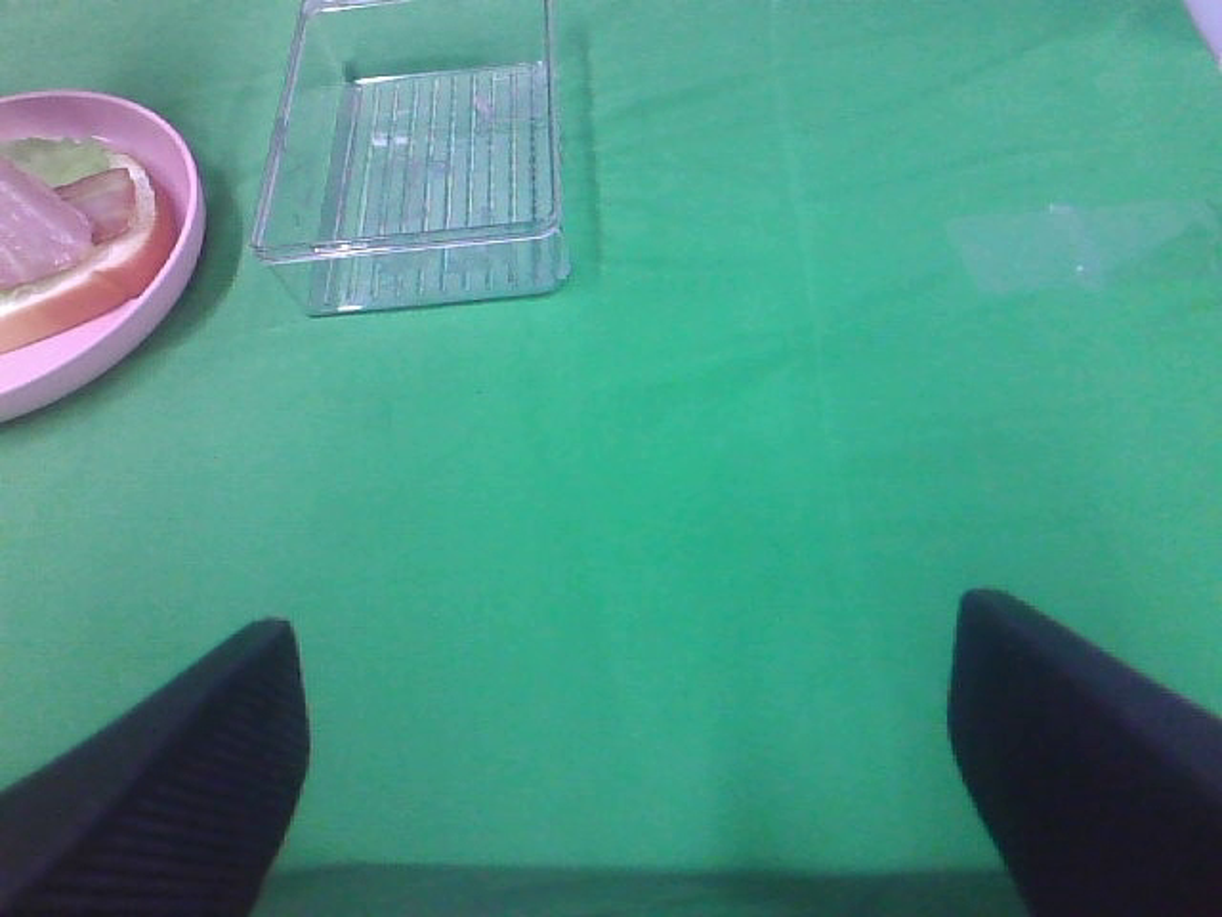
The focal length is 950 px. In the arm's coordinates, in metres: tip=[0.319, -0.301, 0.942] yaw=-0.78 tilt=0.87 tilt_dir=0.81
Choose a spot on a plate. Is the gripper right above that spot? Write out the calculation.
Plate: at (58, 363)
Where the gripper would land: (608, 842)
Offset right in the image ≈ -0.227 m
Offset up in the image ≈ 0.185 m
Image right, in the arm's axes = (cos(yaw), sin(yaw)) = (cos(-0.78), sin(-0.78)) = (0.711, -0.703)
Image up, in the arm's axes = (-sin(yaw), cos(yaw)) = (0.703, 0.711)
Move = offset right * image right + offset up * image up = -0.227 * (0.711, -0.703) + 0.185 * (0.703, 0.711) = (-0.031, 0.291) m
Target = tip + move = (0.319, -0.301) + (-0.031, 0.291) = (0.288, -0.010) m
Distance to move = sqrt((-0.031)^2 + 0.291^2) = 0.293 m
Lined up (within 0.02 m)? 0.293 >= 0.02, so no
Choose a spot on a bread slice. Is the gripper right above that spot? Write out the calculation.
Bread slice: at (44, 306)
Where the gripper would land: (608, 842)
Offset right in the image ≈ -0.251 m
Offset up in the image ≈ 0.225 m
Image right, in the arm's axes = (cos(yaw), sin(yaw)) = (cos(-0.78), sin(-0.78)) = (0.711, -0.703)
Image up, in the arm's axes = (-sin(yaw), cos(yaw)) = (0.703, 0.711)
Move = offset right * image right + offset up * image up = -0.251 * (0.711, -0.703) + 0.225 * (0.703, 0.711) = (-0.020, 0.336) m
Target = tip + move = (0.319, -0.301) + (-0.020, 0.336) = (0.299, 0.035) m
Distance to move = sqrt((-0.020)^2 + 0.336^2) = 0.337 m
Lined up (within 0.02 m)? 0.337 >= 0.02, so no
